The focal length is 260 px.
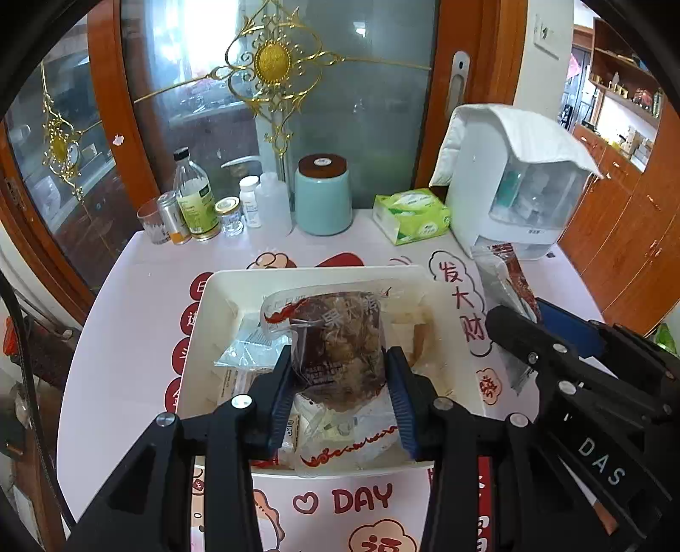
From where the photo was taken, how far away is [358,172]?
21.19 inches

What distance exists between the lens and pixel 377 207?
49.8 centimetres

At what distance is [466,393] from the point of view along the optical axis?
0.248m

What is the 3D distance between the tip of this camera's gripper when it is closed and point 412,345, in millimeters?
196

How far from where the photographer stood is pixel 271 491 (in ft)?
0.759

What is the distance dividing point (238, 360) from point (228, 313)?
0.134 metres

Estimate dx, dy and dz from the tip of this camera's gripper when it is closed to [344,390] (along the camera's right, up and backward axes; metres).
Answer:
(0.003, -0.005, 0.035)

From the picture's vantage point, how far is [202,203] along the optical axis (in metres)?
0.434

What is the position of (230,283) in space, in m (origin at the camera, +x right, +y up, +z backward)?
(-0.148, 0.006, -0.341)

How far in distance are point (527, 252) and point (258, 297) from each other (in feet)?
1.789

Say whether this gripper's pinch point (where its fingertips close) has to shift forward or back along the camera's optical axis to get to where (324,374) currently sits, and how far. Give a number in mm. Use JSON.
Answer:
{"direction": "back", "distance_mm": 35}

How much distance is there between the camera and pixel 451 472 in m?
0.048

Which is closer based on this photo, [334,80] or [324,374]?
[324,374]

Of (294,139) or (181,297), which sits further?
(294,139)

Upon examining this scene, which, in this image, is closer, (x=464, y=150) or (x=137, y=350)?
(x=137, y=350)

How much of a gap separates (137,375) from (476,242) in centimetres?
62.8

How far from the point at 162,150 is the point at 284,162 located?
0.928ft

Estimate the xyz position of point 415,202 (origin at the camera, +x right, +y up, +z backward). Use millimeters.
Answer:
(147, 163, -464)

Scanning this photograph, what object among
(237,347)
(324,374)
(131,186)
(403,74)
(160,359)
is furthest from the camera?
(131,186)

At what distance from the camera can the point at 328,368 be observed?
96 mm

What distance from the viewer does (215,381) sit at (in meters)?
0.299

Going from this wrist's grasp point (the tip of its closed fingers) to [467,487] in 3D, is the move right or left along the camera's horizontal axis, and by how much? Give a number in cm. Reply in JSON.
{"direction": "right", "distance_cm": 3.1}

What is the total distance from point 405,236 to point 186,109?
507mm

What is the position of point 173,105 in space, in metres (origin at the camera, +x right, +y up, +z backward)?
(-0.327, 0.361, -0.344)

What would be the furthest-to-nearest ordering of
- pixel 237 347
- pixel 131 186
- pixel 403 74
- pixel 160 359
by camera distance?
pixel 131 186, pixel 403 74, pixel 160 359, pixel 237 347

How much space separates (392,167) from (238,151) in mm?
335

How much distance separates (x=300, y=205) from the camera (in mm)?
464
